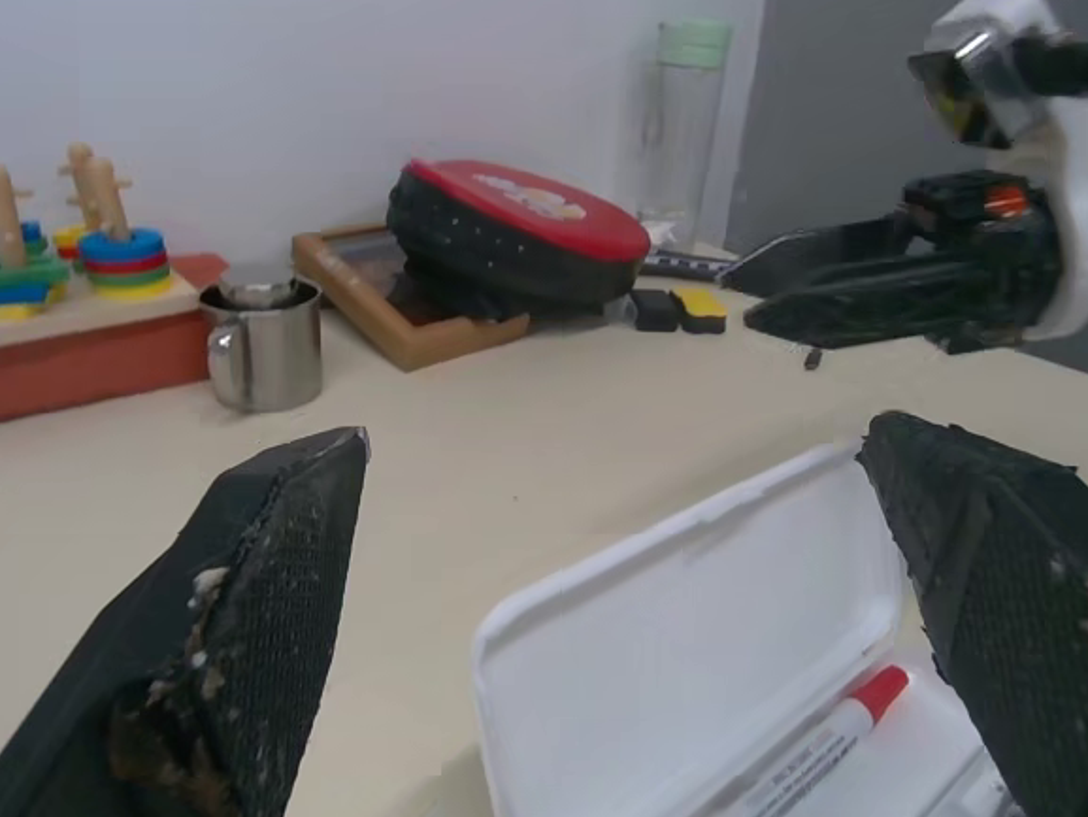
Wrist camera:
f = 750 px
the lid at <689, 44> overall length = 7 cm
